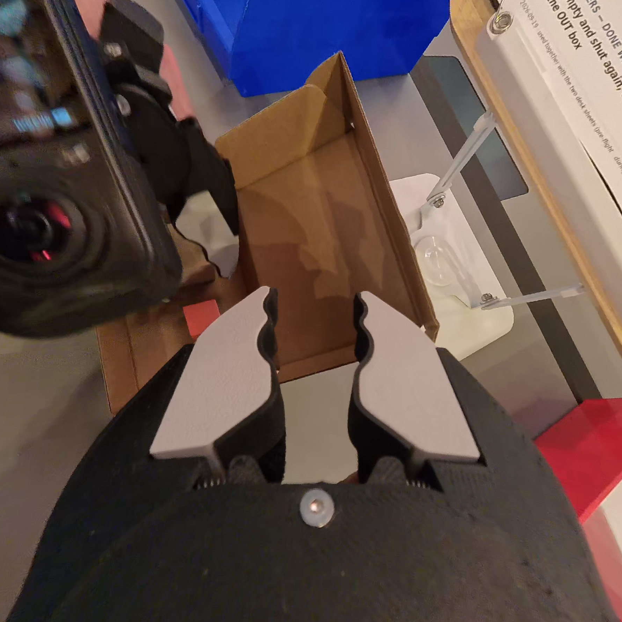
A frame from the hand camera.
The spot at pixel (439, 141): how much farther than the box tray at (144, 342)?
~0.166 m
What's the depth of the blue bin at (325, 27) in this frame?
~0.282 m
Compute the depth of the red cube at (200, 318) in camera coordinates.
~0.222 m
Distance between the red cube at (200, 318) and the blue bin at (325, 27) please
~0.309 m
